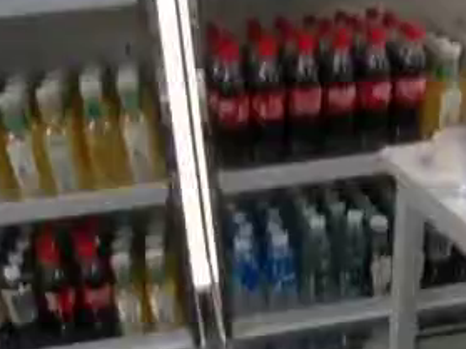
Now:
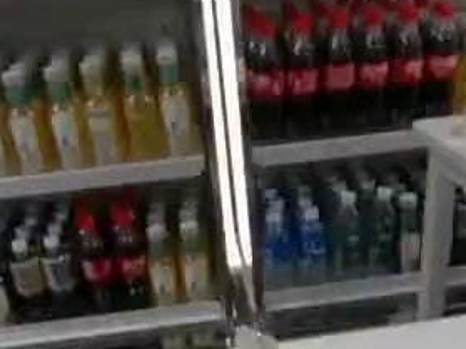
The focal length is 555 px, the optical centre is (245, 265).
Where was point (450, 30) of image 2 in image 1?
[417, 55]
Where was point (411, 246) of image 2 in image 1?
[383, 270]
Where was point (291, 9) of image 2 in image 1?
[257, 29]
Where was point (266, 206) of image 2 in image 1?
[234, 232]
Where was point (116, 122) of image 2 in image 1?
[75, 150]
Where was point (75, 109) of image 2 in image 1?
[33, 137]
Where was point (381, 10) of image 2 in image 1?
[349, 32]
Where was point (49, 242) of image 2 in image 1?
[9, 273]
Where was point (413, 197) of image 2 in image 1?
[384, 221]
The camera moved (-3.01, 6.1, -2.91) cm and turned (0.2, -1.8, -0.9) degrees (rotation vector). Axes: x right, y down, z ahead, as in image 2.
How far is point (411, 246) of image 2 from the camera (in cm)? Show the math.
Same point in image 1: (383, 270)
Lens distortion: small
Corrected for the turn = (383, 270) rotated by (-0.2, 1.8, 0.9) degrees = (402, 274)
Parallax in y = 274 − 246 = 28 px
Pixels from centre = 274 − 265 = 9 px
Depth = (focal length × move down − pixels from centre × move ahead) ÷ parallax = (555 × 6.1 − 9 × (-2.91)) ÷ 28 = (3385.5 − (-26.19)) ÷ 28 = 3411.69 ÷ 28 = 121.8 cm
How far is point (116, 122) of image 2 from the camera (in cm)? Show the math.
Same point in image 1: (75, 150)
Lens distortion: small
Corrected for the turn = (75, 150) rotated by (-0.2, 1.8, 0.9) degrees = (96, 151)
Parallax in y = 151 − 122 = 29 px
Pixels from centre = 151 − 265 = -114 px
Depth = (focal length × move down − pixels from centre × move ahead) ÷ parallax = (555 × 6.1 − (-114) × (-2.91)) ÷ 29 = (3385.5 − 331.74) ÷ 29 = 3053.76 ÷ 29 = 105.3 cm
